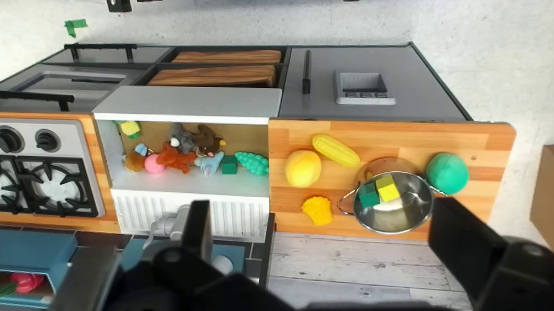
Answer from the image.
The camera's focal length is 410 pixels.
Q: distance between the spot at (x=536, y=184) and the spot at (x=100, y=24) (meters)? Around 1.453 m
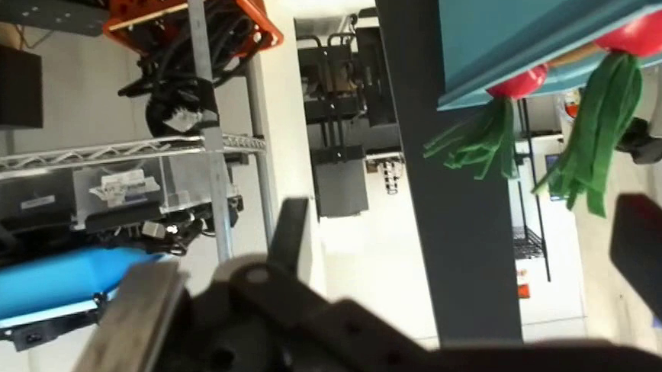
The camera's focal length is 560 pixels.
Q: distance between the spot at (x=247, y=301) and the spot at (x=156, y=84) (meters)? Around 1.067 m
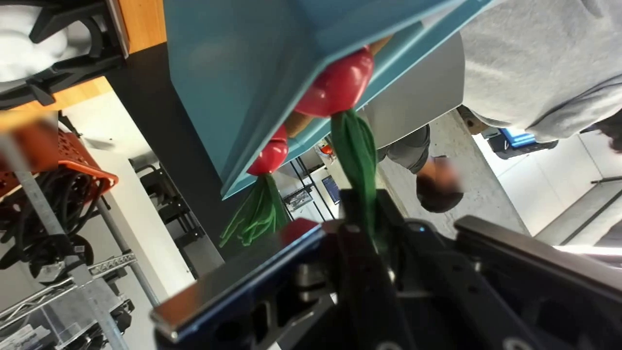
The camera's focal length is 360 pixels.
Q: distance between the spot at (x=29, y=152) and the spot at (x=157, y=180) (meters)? Around 2.009 m
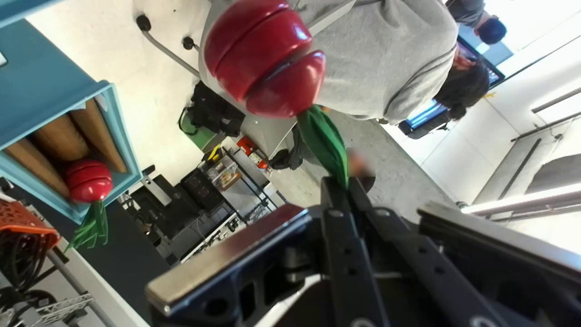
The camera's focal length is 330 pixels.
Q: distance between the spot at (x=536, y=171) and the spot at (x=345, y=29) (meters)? Around 5.118 m
